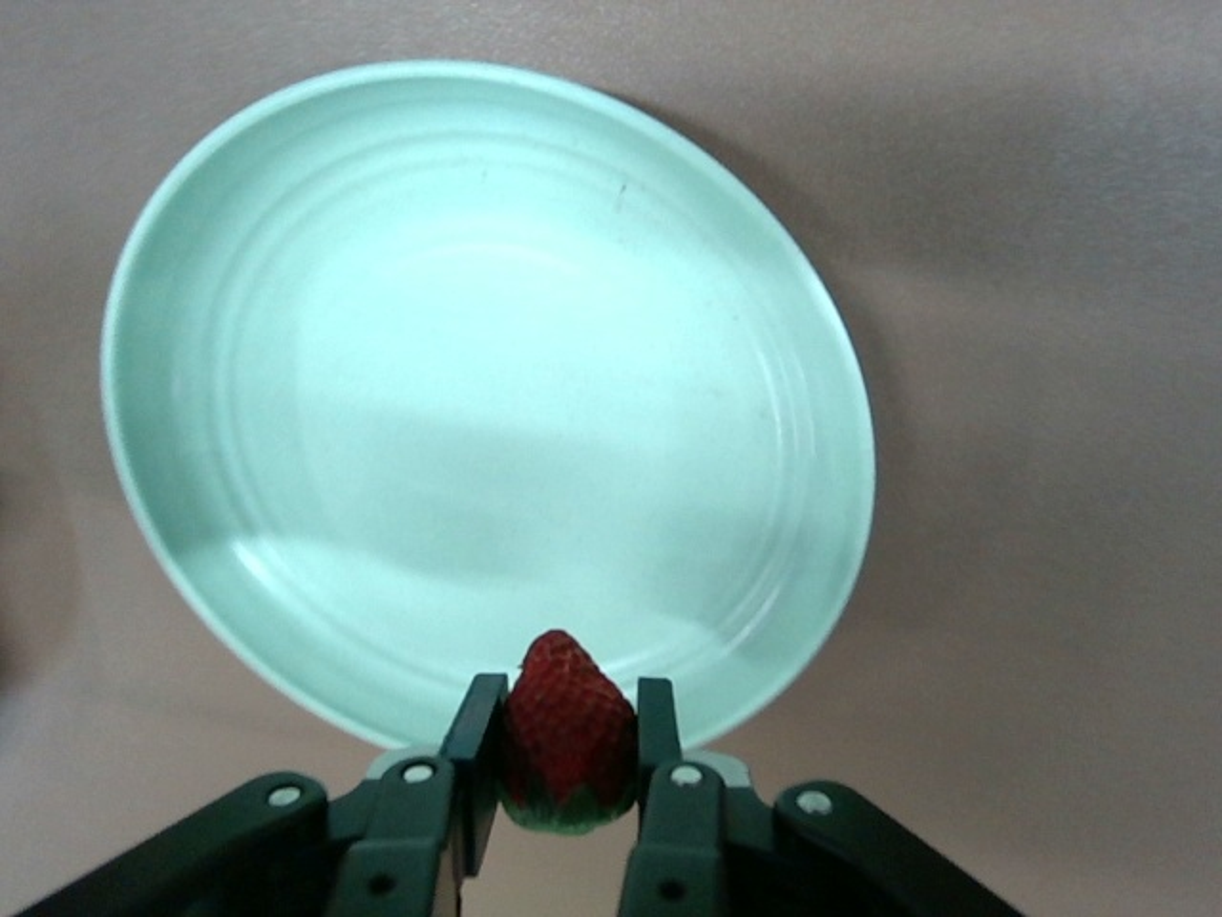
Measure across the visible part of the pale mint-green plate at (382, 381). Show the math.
Actual size ≈ 19.1 cm
Edges: (104, 404), (867, 404)
Size in pixels = 867 - 104 = 763 px
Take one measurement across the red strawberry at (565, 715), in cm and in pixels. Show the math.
Actual size ≈ 3.8 cm
Edges: (565, 633), (565, 833)
Size in pixels = 833 - 633 = 200 px
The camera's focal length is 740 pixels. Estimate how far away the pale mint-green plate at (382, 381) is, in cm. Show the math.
Distance from the camera = focal length * actual size / size in pixels = 740 * 19.1 / 763 = 18.5 cm
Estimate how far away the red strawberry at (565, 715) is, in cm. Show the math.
Distance from the camera = focal length * actual size / size in pixels = 740 * 3.8 / 200 = 14.1 cm
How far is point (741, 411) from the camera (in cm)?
19.0
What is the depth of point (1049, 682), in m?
0.221
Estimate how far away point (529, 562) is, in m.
0.222
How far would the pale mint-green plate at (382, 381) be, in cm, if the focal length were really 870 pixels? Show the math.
Distance from the camera = focal length * actual size / size in pixels = 870 * 19.1 / 763 = 21.8 cm
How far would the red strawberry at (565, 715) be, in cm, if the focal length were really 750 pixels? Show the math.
Distance from the camera = focal length * actual size / size in pixels = 750 * 3.8 / 200 = 14.2 cm
